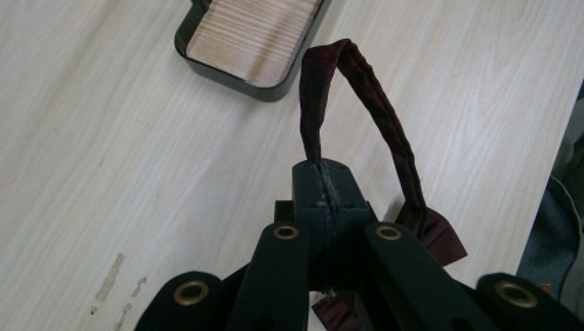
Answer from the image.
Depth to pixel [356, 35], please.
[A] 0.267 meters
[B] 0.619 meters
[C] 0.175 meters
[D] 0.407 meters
[A] 0.267 meters
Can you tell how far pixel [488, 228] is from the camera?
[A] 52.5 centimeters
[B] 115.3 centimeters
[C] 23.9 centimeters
[C] 23.9 centimeters
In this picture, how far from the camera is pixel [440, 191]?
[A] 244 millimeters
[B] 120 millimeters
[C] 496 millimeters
[A] 244 millimeters
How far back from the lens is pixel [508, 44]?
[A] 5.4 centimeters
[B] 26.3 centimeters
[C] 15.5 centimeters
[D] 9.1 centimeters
[B] 26.3 centimeters
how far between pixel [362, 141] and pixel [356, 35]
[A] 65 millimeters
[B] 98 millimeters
[B] 98 millimeters
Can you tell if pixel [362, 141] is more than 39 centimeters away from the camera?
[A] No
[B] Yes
[A] No
